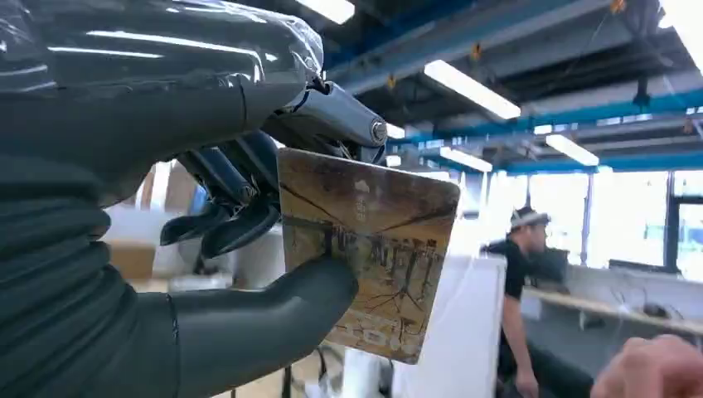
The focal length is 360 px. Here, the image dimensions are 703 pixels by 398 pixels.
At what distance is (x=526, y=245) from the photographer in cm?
182.7

